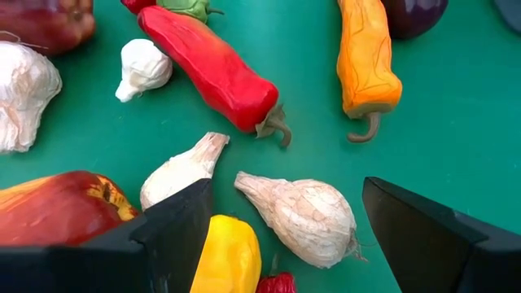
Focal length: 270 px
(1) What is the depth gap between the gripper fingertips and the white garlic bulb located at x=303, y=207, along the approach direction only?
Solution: 16 mm.
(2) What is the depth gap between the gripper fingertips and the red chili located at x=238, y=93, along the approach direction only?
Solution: 67 mm.
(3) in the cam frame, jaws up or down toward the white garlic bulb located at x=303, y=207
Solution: Down.
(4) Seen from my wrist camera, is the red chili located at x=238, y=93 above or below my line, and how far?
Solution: Up 30 mm.
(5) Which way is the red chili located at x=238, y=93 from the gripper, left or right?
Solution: Left.
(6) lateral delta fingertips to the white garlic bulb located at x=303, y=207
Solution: Right 11 mm.
